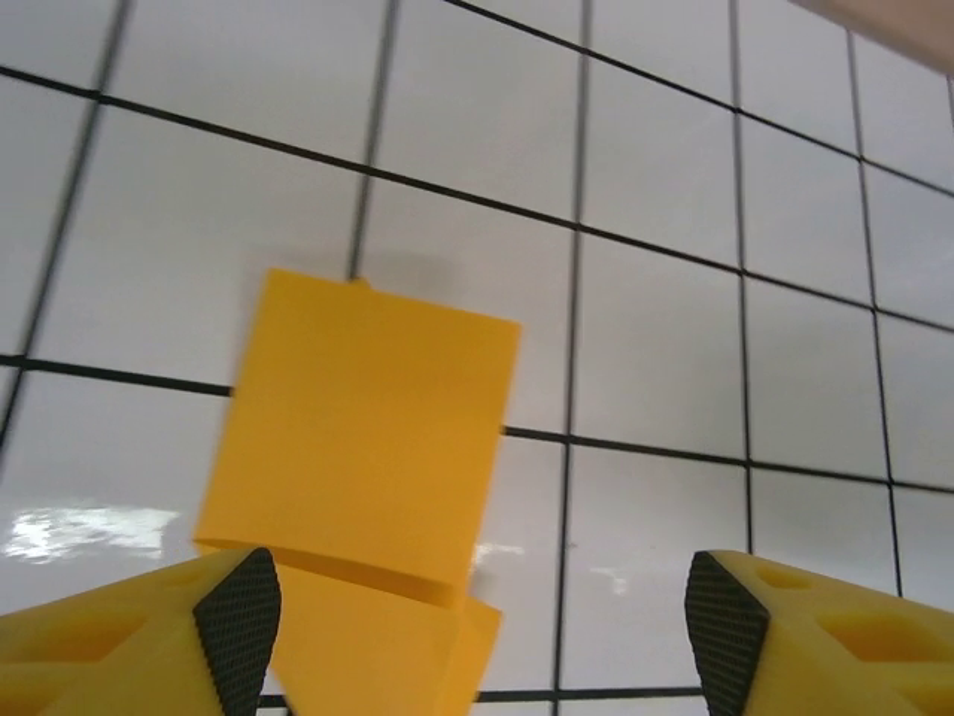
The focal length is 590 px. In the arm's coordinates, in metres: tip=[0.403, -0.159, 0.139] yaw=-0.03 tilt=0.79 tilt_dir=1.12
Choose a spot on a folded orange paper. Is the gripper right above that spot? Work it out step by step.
Folded orange paper: pixel (365, 433)
Going straight down, the gripper lands at: (346, 540)
Offset right in the picture ≈ 0.005 m
Offset up in the picture ≈ 0.036 m
Picture right, in the arm's axes = (cos(yaw), sin(yaw)) = (cos(-0.03), sin(-0.03)) = (1.000, -0.030)
Picture up, in the arm's axes = (-sin(yaw), cos(yaw)) = (0.030, 1.000)
Move = offset right * picture right + offset up * picture up = 0.005 * (1.000, -0.030) + 0.036 * (0.030, 1.000) = (0.006, 0.036) m
Goal = tip + move = (0.403, -0.159) + (0.006, 0.036) = (0.409, -0.123) m
Length of the move = sqrt(0.006^2 + 0.036^2) = 0.036 m
Lined up (within 0.02 m)? 0.036 >= 0.02, so no
